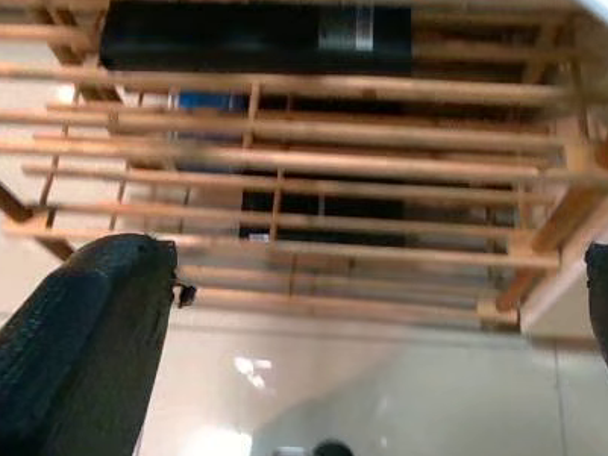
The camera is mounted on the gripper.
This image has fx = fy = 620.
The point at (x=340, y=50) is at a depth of 471 mm.
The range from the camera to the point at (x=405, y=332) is 831 mm.
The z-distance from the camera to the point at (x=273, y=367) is 829 mm.
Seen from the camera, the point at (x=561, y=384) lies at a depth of 779 mm.
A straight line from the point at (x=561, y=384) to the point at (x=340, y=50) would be 549 mm long.
